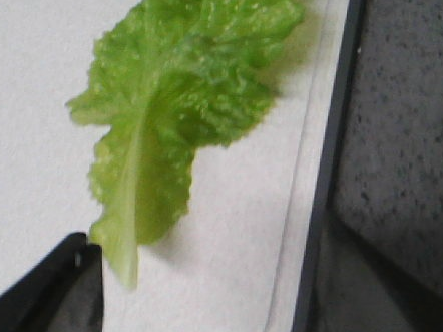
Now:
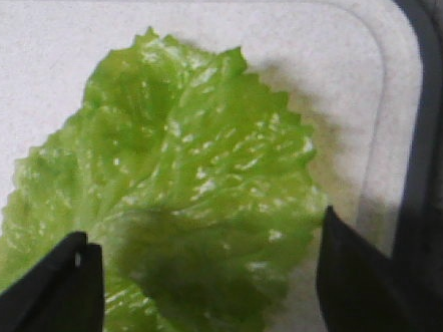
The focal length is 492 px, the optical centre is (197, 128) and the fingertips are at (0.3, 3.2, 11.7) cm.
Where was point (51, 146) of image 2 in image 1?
[119, 29]
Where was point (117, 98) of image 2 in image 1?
out of view
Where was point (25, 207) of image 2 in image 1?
[103, 68]
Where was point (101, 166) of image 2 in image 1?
[162, 25]
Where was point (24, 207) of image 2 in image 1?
[103, 68]
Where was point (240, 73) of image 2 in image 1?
out of view
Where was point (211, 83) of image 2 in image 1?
out of view
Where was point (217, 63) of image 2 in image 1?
out of view
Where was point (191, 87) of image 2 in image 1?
out of view
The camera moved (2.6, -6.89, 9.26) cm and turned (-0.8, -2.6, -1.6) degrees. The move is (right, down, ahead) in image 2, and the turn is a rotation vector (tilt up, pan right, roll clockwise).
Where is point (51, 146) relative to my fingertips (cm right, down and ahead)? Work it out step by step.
Same point in image 1: (119, 29)
Lens distortion: small
Corrected for the turn = (119, 29) rotated by (0.8, 2.6, 1.6) degrees = (144, 21)
Disparity in y = 21 - 146 = -125 px
Pixels from centre = 21 - 128 = -107 px
Depth = (focal length * move down - pixels from centre * move ahead) / disparity = (492 * (-6.89) - (-107) * 9.26) / (-125) = (-3389.88 - (-990.82)) / (-125) = -2399.06 / (-125) = 19.2 cm
Right of the camera = (x - centre x) * depth / focal length = (51 - 197) * 19.2 / 492 = -5.7 cm
Down from the camera = (y - centre y) * depth / focal length = (146 - 128) * 19.2 / 492 = 0.7 cm
From the fingertips = (right, down, depth) - fingertips = (-5.7, 0.7, 19.2) - (0.3, 3.2, 11.7) = (-6.0, -2.5, 7.5) cm
If I closed now, would that point be between the fingertips? no
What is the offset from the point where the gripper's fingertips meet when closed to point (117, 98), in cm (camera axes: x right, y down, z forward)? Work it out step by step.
Same point in image 1: out of view, so can't triangulate
Depth ~ 16.8 cm
Right of the camera = (x - centre x) * depth / focal length = (117 - 197) * 16.8 / 492 = -2.7 cm
Down from the camera = (y - centre y) * depth / focal length = (98 - 128) * 16.8 / 492 = -1.0 cm
From the fingertips = (right, down, depth) - fingertips = (-2.7, -1.0, 16.8) - (0.3, 3.2, 11.7) = (-3.0, -4.2, 5.1) cm
If I closed now, would that point be between the fingertips? no
